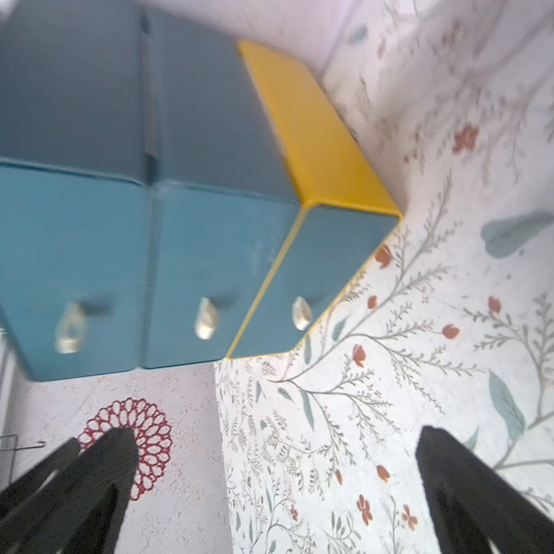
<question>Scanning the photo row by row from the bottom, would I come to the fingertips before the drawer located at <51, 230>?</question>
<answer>Yes.</answer>
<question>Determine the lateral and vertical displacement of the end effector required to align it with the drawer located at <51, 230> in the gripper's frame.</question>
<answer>You'd move 9.1 centimeters left and 4.6 centimeters up.</answer>
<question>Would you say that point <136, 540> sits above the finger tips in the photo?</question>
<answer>No.</answer>
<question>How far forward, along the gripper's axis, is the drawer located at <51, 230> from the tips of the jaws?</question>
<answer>It's 5.4 centimeters.</answer>
